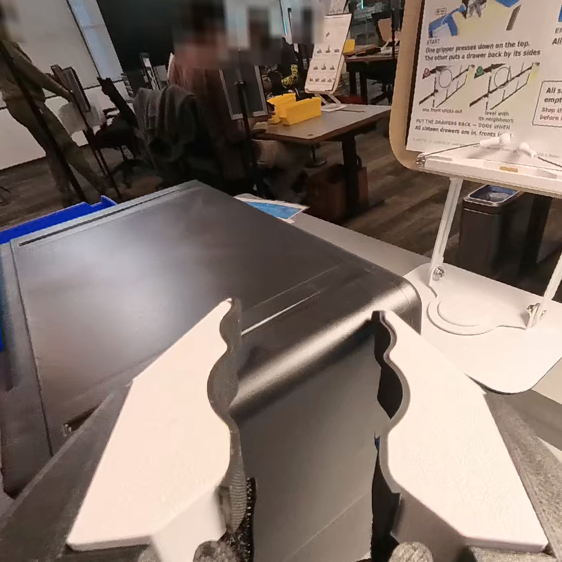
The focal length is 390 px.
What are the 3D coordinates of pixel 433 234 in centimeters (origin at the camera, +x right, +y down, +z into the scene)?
(97.1, -26.6, 244.7)

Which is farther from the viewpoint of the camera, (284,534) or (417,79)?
(417,79)

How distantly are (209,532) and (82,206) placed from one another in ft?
2.66

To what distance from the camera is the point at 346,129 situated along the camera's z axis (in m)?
2.48

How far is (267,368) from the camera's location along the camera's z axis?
0.451ft

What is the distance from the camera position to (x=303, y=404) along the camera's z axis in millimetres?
146

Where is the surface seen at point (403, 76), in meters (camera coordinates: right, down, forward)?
(0.145, -0.230, 0.484)

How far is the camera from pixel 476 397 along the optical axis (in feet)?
0.28

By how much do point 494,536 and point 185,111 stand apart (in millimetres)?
2417

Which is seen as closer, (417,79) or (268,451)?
(268,451)

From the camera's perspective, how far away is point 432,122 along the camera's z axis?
17.81 inches

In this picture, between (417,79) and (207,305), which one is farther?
(417,79)

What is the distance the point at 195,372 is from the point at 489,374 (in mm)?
363

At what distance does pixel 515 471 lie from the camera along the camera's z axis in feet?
0.22

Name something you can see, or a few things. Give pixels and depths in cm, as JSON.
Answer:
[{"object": "white stand", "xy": [501, 323], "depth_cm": 42.0}]

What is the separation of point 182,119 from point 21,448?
2345 millimetres

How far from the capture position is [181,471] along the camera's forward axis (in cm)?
6.9

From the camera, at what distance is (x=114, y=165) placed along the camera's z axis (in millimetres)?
5111
